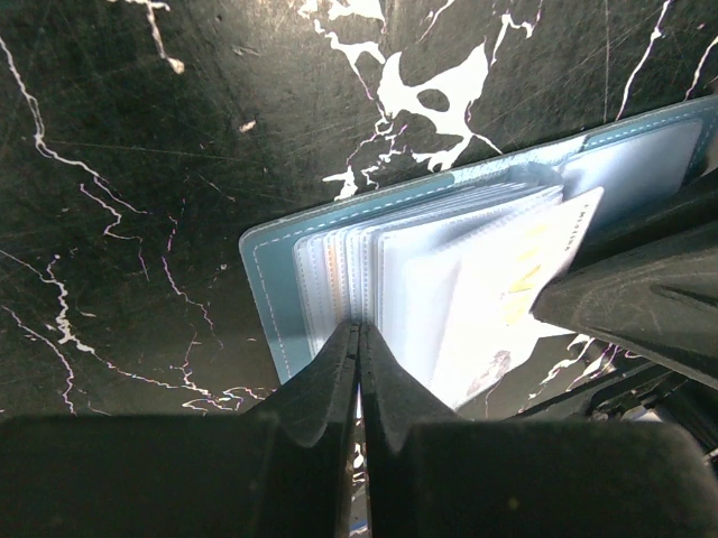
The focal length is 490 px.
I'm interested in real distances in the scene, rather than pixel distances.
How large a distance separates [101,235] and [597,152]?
0.439 feet

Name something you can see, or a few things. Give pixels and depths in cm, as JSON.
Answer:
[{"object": "pale card", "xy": [519, 280], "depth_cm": 15.4}]

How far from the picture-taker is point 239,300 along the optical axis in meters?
0.133

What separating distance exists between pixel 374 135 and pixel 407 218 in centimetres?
2.4

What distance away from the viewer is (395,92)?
0.106 m

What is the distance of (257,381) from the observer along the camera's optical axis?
0.165 m

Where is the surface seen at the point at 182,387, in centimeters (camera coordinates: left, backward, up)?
(5.5, -15.1, -3.7)

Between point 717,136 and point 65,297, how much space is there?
0.209m

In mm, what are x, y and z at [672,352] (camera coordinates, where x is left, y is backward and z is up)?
(-102, -155, -27)

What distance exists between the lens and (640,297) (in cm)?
14.9

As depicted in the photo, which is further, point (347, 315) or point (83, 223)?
point (347, 315)

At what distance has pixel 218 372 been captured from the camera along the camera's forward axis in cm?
15.2

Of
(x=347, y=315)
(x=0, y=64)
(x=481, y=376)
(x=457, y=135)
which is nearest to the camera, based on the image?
(x=0, y=64)

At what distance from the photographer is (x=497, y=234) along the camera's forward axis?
134 mm

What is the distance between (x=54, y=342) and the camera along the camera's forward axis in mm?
117

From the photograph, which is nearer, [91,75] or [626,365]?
[91,75]

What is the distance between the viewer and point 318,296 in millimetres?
138

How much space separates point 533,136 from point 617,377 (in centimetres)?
28.8
